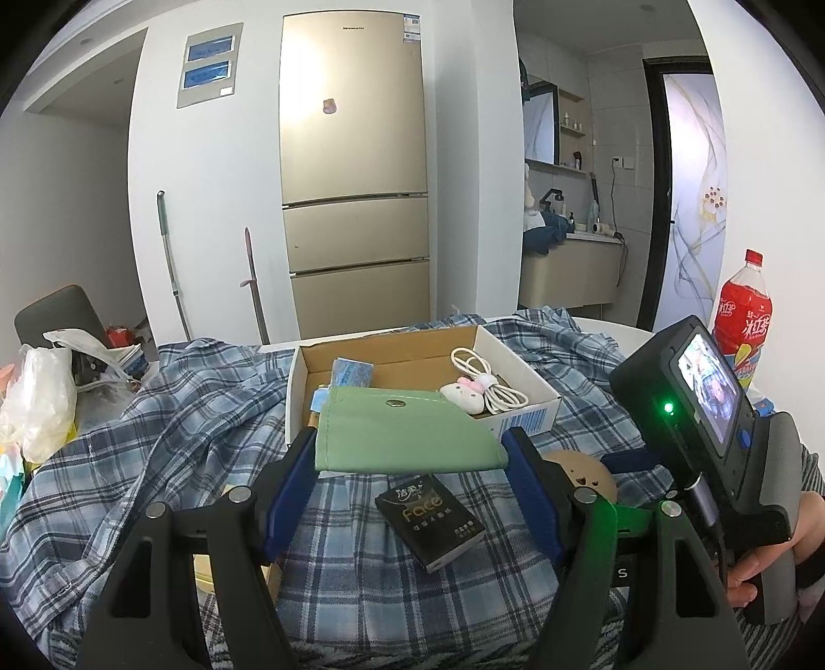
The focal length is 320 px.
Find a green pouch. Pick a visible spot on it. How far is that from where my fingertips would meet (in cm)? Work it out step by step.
Where the fingertips would meet: pixel (411, 430), depth ≈ 13.1 cm
Green pouch: pixel (402, 431), depth ≈ 11.7 cm
Forward = object depth − fingertip depth = 11.7 − 13.1 = -1.4 cm
Right of the fingertips ≈ -0.4 cm
Down from the fingertips ≈ -0.3 cm
Straight-line distance = √(forward² + right² + down²) = √((-1.4)² + (-0.4)² + (-0.3)²) = 1.5 cm
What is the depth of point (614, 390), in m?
0.12
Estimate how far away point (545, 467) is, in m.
0.09
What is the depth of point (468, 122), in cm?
112.5
